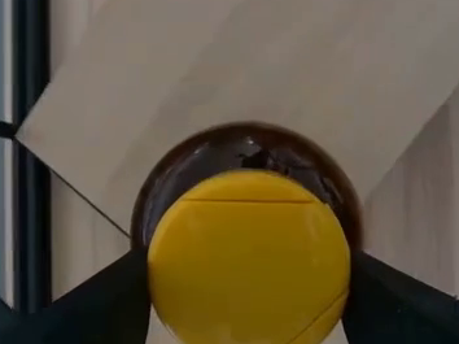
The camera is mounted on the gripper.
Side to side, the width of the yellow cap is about 4.4 cm.
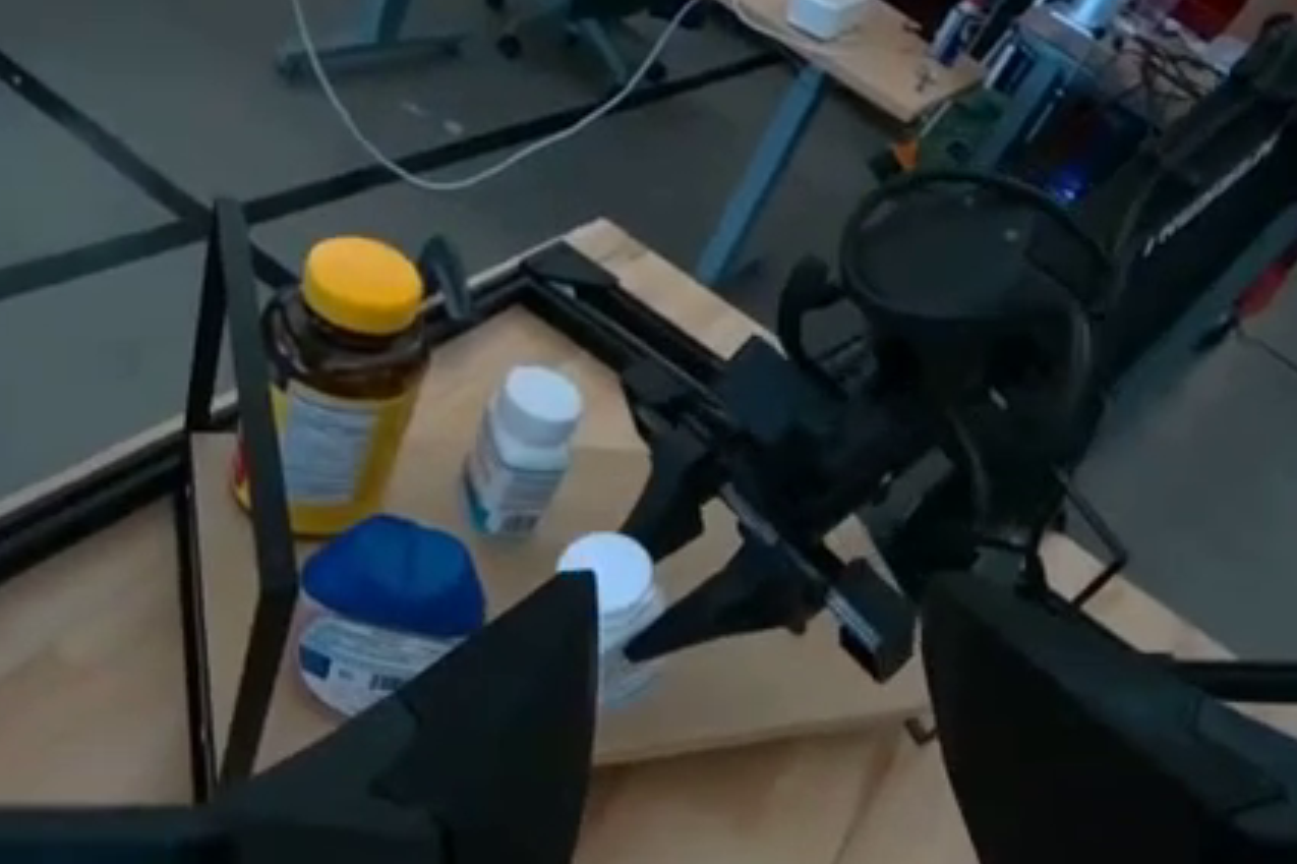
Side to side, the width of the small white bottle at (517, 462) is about 4.5 cm.
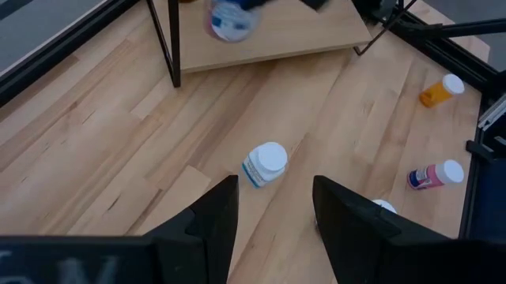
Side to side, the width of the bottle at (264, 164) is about 4.8 cm.
